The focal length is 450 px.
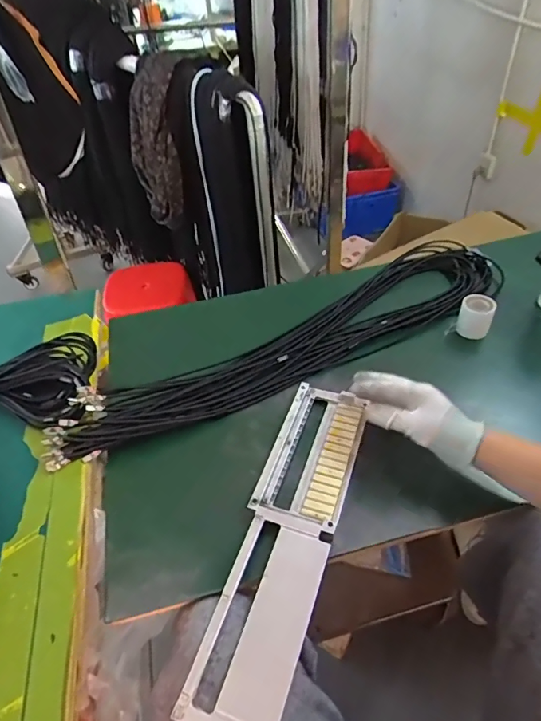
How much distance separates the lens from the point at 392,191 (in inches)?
88.22

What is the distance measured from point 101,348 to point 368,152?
79.51 inches

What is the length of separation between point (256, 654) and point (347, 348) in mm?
418

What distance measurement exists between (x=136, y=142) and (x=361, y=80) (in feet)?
4.920

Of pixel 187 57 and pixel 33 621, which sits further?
pixel 187 57

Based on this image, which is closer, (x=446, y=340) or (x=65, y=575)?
(x=65, y=575)

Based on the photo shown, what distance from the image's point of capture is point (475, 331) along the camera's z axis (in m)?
0.697

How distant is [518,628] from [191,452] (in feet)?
1.400

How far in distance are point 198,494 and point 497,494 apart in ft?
1.252

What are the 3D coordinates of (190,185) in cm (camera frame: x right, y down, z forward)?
(-20.4, -44.5, 115.6)

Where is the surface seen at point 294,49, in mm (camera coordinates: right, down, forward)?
(57, -748, 1094)

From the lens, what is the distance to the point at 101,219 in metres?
1.766

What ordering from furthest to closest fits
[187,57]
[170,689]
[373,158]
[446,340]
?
[373,158] → [187,57] → [446,340] → [170,689]

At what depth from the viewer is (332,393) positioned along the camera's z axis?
627 millimetres

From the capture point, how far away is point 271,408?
0.624m

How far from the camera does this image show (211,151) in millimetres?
1021

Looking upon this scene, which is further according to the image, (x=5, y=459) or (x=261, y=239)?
(x=261, y=239)

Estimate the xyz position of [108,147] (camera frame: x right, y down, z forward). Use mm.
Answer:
(-494, -647, 1385)

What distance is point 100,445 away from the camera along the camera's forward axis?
579mm

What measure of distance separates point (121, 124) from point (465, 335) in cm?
117.4

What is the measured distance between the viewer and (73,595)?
0.459 m

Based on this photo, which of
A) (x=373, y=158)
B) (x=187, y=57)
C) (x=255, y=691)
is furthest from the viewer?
(x=373, y=158)

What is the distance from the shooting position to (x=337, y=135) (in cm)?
111.6
